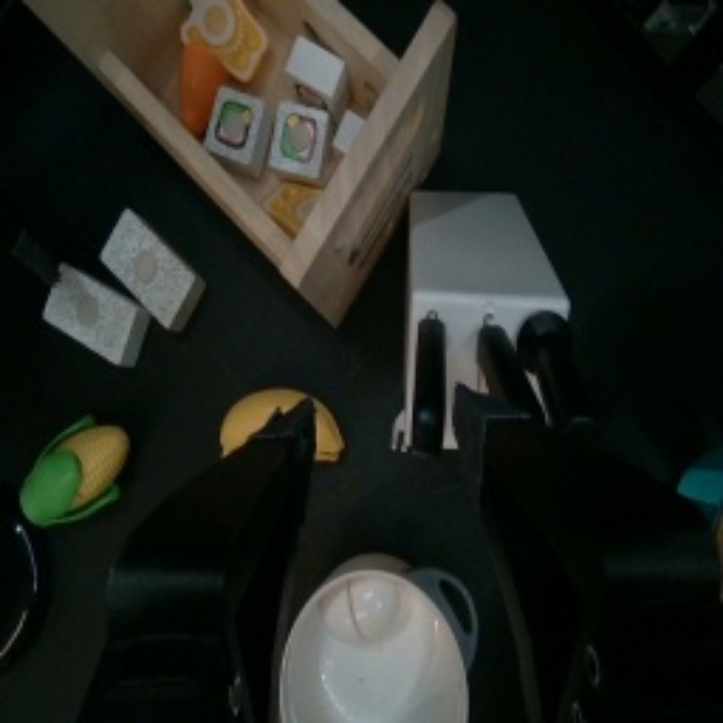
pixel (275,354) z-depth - 36cm
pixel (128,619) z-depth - 7cm
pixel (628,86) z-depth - 34cm
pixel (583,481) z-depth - 8cm
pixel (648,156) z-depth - 33cm
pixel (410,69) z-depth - 22cm
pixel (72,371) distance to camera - 37cm
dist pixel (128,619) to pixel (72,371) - 37cm
